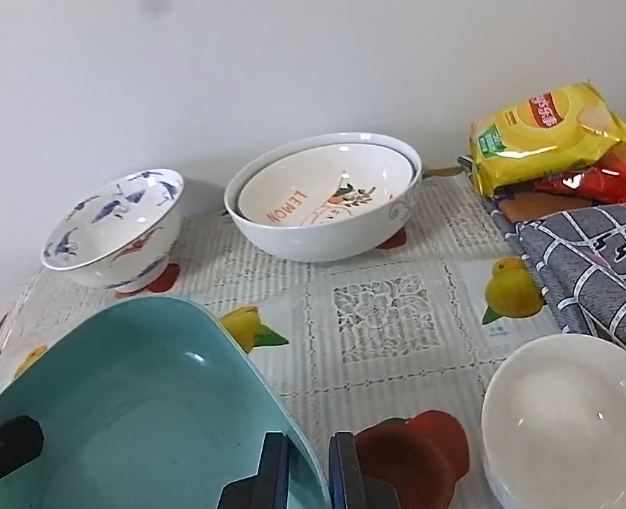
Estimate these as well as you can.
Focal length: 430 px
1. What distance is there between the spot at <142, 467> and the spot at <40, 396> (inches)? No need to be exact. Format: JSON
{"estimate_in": 2}
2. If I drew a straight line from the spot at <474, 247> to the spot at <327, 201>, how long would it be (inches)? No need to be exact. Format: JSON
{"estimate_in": 7}
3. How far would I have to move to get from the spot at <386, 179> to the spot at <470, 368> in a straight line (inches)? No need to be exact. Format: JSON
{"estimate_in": 9}
